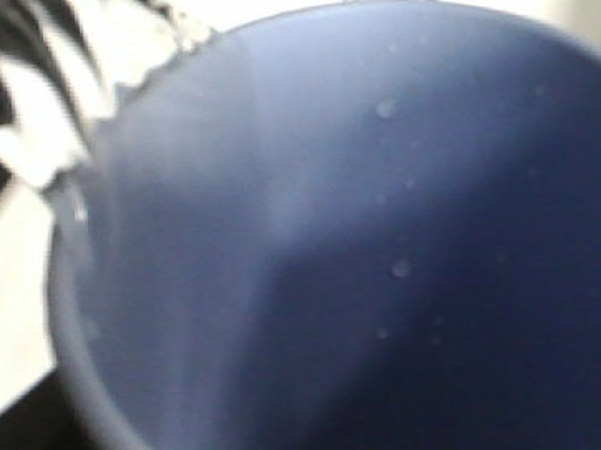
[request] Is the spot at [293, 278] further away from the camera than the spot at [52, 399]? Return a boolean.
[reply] True
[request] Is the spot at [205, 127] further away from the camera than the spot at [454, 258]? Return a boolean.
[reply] False
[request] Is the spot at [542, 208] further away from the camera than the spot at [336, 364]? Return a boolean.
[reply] False
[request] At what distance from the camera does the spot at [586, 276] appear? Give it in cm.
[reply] 11.8cm.
